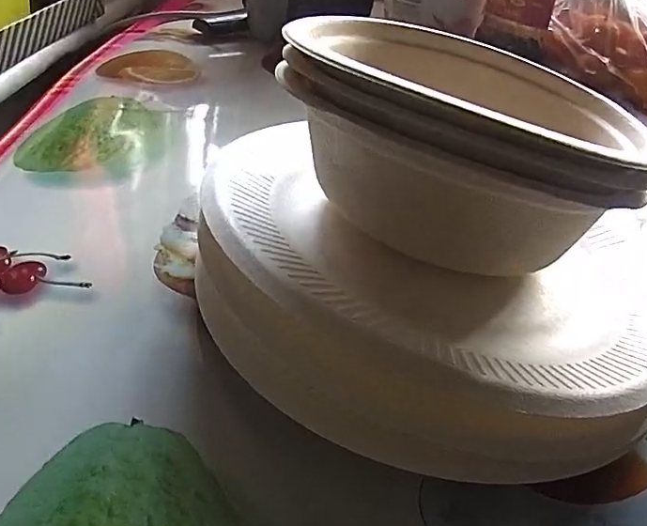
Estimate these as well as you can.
Compare the depth of pixel column 104, row 355 and pixel column 5, row 194; which is closer to the camera?

pixel column 104, row 355

What's the distance from my viewpoint to pixel column 467, row 506?

approximately 13.9 cm

Which one is less deep in the scene, pixel column 156, row 342 or pixel column 89, row 28?

pixel column 156, row 342

Give the depth of pixel column 64, row 324 relative to the camera.

approximately 17.8 cm

please estimate depth for pixel column 233, row 241

approximately 15.6 cm

